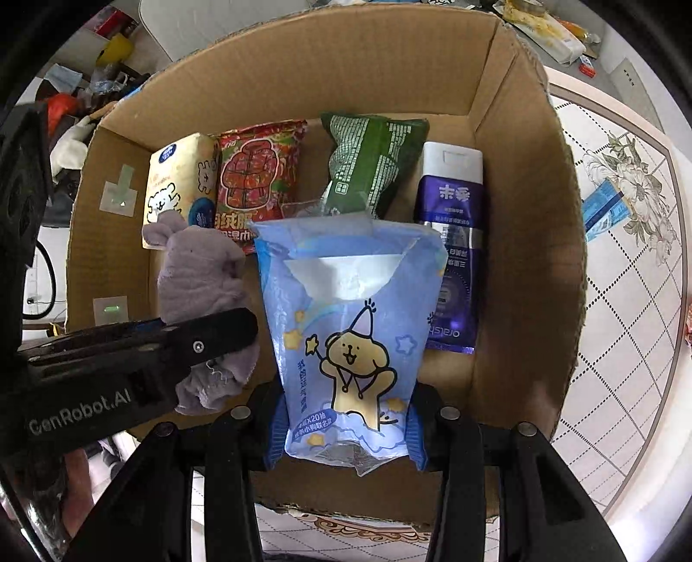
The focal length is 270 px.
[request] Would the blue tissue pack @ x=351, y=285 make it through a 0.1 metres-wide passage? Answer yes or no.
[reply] Yes
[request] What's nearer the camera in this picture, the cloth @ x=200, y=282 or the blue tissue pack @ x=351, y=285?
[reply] The blue tissue pack
